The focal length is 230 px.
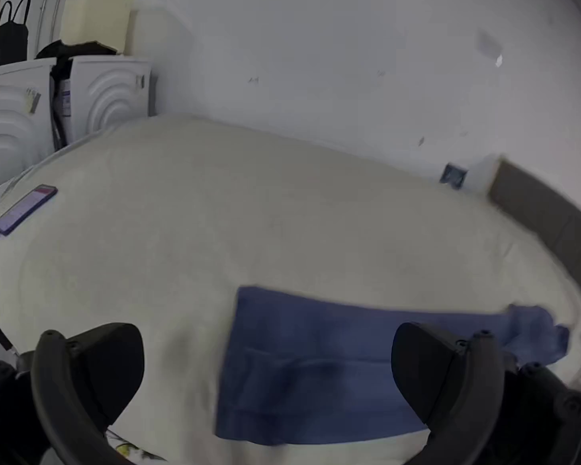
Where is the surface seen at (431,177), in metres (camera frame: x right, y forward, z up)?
(0.859, 1.185, 0.312)

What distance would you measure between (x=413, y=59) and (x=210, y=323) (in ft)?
4.559

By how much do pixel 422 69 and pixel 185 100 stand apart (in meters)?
1.367

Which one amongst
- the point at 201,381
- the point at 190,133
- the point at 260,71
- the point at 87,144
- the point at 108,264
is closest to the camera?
the point at 201,381

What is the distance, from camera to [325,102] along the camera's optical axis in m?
1.048

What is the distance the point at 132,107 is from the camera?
2.773ft

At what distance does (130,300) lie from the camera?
0.618 feet

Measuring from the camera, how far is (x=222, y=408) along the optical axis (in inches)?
5.59

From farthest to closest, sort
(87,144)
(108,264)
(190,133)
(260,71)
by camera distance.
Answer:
(260,71), (190,133), (87,144), (108,264)

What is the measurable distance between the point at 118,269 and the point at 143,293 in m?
0.049

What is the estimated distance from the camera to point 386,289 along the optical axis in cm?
30.6

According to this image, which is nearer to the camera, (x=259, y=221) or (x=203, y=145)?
(x=259, y=221)

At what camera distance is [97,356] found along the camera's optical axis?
0.045 meters

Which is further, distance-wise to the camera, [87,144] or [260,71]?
[260,71]

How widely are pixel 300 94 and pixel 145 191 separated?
101.0 centimetres

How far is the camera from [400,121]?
1045 millimetres

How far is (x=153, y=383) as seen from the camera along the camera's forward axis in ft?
0.456

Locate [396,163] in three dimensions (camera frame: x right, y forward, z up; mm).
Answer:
(612, 1174, 383)

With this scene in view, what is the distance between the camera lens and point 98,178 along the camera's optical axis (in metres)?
0.321

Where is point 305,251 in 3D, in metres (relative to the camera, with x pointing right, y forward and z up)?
(0.022, 0.327, -0.028)

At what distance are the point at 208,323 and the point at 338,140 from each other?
3.837 ft

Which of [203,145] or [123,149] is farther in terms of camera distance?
[203,145]

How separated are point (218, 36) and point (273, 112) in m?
0.564
